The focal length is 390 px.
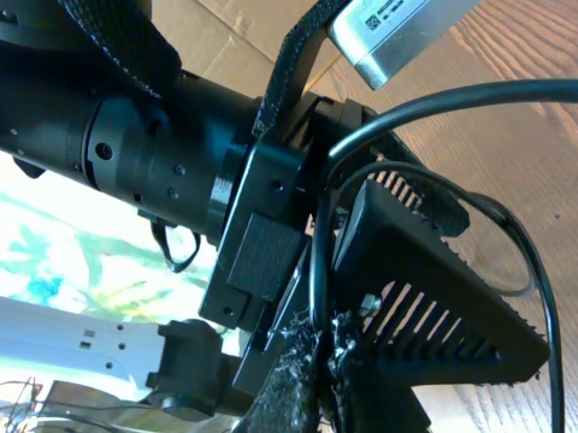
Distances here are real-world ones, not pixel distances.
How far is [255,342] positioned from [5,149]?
0.11m

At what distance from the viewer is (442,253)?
0.10 m

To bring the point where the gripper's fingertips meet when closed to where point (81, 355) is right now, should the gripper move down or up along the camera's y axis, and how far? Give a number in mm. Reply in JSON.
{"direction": "down", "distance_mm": 86}

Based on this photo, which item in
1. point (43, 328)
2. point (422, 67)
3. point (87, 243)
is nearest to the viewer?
point (43, 328)

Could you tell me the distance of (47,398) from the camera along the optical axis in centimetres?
131.1

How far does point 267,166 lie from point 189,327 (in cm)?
35.1

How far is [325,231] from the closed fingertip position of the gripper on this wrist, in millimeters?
31

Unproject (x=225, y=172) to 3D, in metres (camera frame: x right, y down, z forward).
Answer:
(-0.020, -0.014, 0.128)

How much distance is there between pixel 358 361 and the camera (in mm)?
73

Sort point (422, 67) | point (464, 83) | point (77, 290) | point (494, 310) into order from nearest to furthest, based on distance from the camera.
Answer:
1. point (494, 310)
2. point (464, 83)
3. point (422, 67)
4. point (77, 290)

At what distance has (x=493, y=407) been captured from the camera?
0.29 m

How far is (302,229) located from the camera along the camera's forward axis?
111 mm

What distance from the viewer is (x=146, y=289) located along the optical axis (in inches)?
49.92

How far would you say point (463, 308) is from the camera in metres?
0.10

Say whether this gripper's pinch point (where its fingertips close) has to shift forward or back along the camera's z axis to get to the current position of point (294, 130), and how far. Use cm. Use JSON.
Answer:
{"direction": "forward", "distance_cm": 2.6}

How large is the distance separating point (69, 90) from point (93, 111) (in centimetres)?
1.0

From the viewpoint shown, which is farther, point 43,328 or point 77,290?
point 77,290

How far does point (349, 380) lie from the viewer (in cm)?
6.8

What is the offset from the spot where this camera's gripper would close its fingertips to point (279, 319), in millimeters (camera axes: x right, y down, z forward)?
(-8, -6, 15)

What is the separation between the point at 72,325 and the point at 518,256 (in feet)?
1.29

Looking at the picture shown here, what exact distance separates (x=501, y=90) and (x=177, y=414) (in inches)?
16.01

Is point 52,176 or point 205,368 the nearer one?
point 205,368

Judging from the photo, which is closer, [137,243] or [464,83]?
[464,83]

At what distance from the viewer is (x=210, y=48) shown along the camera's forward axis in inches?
29.42

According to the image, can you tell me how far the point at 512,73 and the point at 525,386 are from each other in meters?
0.32

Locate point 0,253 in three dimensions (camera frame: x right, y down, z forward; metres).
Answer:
(-0.781, 0.100, 1.099)

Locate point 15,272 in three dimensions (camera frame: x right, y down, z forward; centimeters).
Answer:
(-78.2, 16.0, 115.7)
